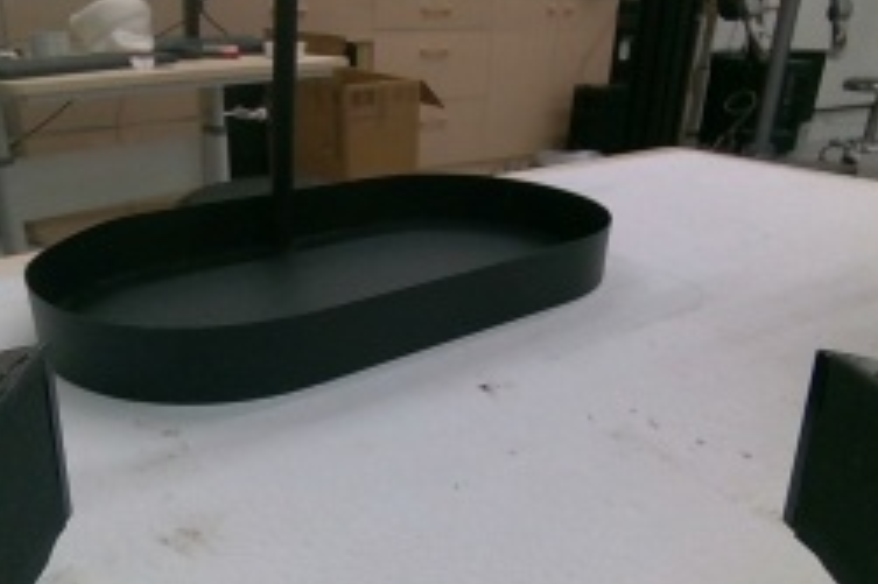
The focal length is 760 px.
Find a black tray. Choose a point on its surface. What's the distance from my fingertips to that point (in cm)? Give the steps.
Where the fingertips would meet: pixel (415, 386), depth ≈ 11.4 cm
Black tray: pixel (187, 271), depth ≈ 39.3 cm
Ahead = object depth - fingertip depth = 39.3 - 11.4 = 27.9 cm
Right of the fingertips ≈ -9.4 cm
Down from the fingertips ≈ -4.1 cm
Straight-line distance = sqrt(ahead^2 + right^2 + down^2) = sqrt(27.9^2 + (-9.4)^2 + (-4.1)^2) = 29.7 cm
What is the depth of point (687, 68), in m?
1.448
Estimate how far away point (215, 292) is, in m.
0.368
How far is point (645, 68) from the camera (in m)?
1.445
